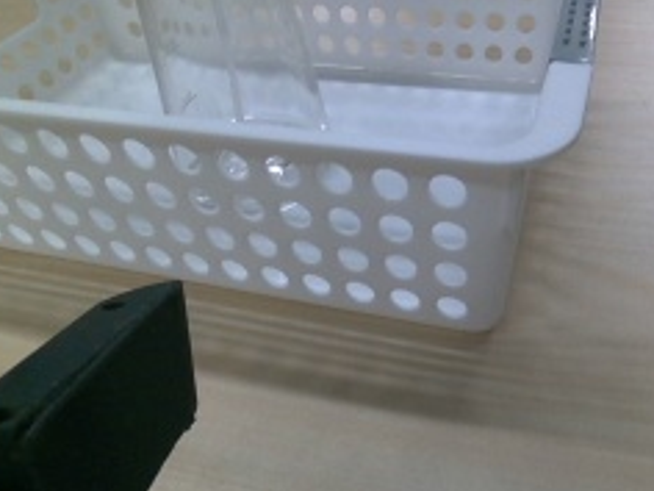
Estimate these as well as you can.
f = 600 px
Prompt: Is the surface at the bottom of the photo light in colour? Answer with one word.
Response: Yes

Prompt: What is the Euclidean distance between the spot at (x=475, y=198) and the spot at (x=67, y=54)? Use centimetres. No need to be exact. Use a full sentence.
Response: In the real scene, the spot at (x=475, y=198) and the spot at (x=67, y=54) are separated by 26cm, point to point.

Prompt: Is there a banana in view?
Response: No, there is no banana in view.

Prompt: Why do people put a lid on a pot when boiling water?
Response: A lid keeps the heat in, so the water boils faster.

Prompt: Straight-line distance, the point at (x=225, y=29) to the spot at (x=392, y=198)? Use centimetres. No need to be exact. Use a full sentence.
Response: The real-world distance between the point at (x=225, y=29) and the spot at (x=392, y=198) is approximately 9cm.

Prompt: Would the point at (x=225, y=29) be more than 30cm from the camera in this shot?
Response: no

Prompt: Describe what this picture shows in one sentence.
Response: A white plastic basket with rows of holes sits on a light wooden surface with a clear object inside it, and a dark gripper part is at the lower left.

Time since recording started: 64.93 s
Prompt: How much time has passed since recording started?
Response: 64.93 seconds

